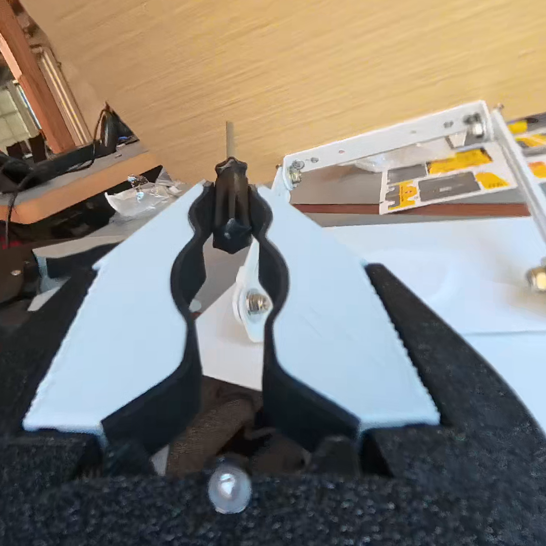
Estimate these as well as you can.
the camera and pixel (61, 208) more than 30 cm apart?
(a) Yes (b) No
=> (a) Yes
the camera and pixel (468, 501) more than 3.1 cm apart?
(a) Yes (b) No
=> (a) Yes
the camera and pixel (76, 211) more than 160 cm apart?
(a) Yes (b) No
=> (b) No
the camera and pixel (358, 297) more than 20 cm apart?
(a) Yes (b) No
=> (b) No
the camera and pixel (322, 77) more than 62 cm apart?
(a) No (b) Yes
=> (a) No
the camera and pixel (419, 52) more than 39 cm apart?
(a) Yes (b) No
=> (b) No
